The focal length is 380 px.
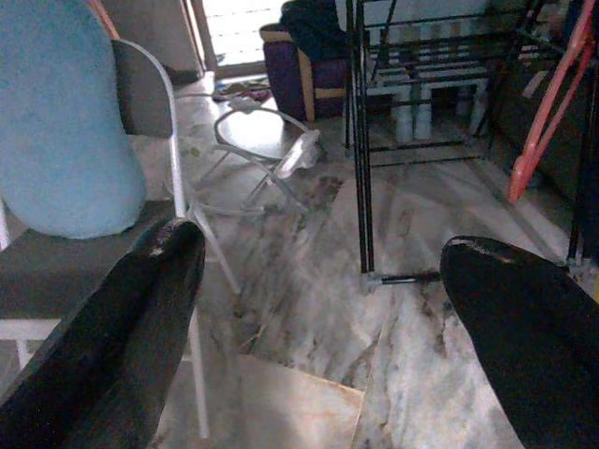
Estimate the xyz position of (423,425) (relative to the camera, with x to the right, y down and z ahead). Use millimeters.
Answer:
(253, 422, 795)

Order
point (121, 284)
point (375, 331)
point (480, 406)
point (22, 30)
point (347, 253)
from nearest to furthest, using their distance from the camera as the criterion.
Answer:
point (121, 284)
point (22, 30)
point (480, 406)
point (375, 331)
point (347, 253)

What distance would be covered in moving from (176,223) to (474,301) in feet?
0.239

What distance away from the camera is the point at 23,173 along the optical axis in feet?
2.260

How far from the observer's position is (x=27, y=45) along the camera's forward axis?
62.5 cm

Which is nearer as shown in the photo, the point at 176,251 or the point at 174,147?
the point at 176,251

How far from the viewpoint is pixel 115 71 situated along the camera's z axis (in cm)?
69.4

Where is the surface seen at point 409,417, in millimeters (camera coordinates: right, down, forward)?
(227, 413, 809)

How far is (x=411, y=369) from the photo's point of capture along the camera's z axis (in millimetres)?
888

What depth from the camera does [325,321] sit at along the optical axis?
101.0 cm

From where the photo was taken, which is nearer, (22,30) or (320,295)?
(22,30)

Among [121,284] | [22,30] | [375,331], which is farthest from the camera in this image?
[375,331]

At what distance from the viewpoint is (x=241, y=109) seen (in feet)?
4.943

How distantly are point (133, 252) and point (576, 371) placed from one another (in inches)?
3.23

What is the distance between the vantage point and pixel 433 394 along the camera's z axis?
841 millimetres

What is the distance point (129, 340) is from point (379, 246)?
1.174m

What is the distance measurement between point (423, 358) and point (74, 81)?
921 millimetres

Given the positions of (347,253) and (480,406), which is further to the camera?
(347,253)

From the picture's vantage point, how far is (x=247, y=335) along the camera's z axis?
0.997 meters

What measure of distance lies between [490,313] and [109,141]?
74.9 cm

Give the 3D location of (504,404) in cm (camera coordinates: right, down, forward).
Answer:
(4.2, 3.8, 8.0)

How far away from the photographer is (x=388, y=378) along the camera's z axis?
0.878 m

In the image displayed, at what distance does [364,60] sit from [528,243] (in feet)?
2.456
